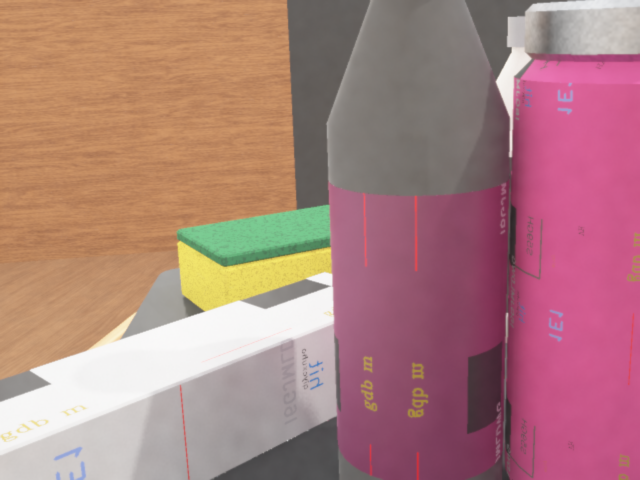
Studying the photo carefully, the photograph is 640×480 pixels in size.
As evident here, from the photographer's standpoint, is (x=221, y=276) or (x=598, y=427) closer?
(x=598, y=427)

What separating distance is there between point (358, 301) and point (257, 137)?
3.48m

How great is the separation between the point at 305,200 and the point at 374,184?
23.31 inches

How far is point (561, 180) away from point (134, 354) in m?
0.15

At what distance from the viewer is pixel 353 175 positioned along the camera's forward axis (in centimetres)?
22.2

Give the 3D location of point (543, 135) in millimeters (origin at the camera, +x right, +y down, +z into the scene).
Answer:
(60, -28, 214)

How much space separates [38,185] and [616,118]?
11.969 feet

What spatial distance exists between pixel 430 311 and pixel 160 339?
4.43 inches

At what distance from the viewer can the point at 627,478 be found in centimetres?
22.0

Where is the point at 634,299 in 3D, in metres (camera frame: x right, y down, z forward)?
(0.081, 0.015, 0.207)

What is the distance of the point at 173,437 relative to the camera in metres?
0.26

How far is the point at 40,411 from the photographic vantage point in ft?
0.78

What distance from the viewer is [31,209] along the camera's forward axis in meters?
3.61

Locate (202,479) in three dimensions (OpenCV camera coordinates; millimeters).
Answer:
(-39, 80, 268)

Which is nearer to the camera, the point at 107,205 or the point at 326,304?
the point at 326,304

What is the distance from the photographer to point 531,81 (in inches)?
8.50

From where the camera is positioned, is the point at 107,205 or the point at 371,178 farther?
the point at 107,205

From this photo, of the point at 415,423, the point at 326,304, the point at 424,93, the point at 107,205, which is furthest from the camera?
the point at 107,205

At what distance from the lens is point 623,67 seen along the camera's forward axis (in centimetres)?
19.8

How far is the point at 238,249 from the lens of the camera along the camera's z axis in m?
0.41

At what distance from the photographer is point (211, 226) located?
454mm

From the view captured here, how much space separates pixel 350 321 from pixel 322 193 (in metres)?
0.57

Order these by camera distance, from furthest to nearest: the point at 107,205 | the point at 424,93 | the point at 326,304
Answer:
the point at 107,205 → the point at 326,304 → the point at 424,93
